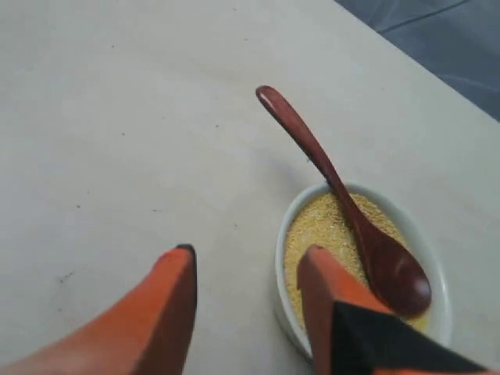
Question: distance from fingertips to the bowl seen at column 291, row 244 (mm)? Not visible? Then just say N/A.
Answer: about 107 mm

